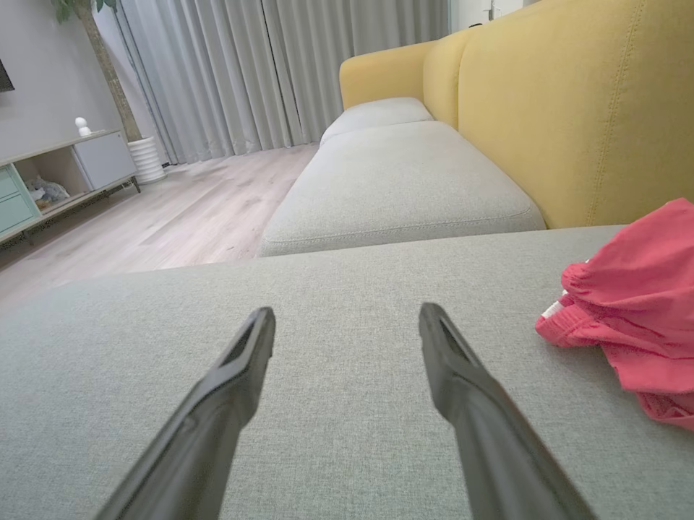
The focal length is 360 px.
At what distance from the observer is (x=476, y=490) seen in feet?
0.214

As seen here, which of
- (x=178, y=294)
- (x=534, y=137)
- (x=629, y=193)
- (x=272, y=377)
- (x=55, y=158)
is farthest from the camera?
(x=55, y=158)

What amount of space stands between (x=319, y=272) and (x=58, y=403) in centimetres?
29.8

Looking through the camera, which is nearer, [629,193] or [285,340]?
[285,340]

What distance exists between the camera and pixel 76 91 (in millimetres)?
2789

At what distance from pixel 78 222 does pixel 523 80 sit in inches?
109.28

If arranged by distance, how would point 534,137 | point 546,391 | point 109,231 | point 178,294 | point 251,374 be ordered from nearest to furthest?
point 251,374, point 546,391, point 178,294, point 534,137, point 109,231

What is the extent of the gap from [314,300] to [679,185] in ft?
1.866

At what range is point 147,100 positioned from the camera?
364.8 centimetres

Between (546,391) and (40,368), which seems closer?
(546,391)

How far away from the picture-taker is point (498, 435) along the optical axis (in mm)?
66

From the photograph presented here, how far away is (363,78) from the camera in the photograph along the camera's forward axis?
9.152 ft

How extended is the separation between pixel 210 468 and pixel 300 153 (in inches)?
133.54

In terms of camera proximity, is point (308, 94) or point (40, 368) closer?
point (40, 368)

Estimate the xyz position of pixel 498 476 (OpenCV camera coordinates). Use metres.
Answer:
(0.027, 0.038, 0.060)

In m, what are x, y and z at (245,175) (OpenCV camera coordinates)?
(-0.804, -0.668, 2.871)

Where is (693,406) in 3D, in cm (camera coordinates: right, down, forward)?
(20.7, 8.7, 20.1)

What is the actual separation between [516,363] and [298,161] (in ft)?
9.585

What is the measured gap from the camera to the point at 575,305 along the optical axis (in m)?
0.256

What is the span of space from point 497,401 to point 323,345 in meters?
0.254

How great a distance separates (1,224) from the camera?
6.000ft

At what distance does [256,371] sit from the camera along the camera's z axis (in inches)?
3.40

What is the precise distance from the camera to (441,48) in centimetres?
187.3
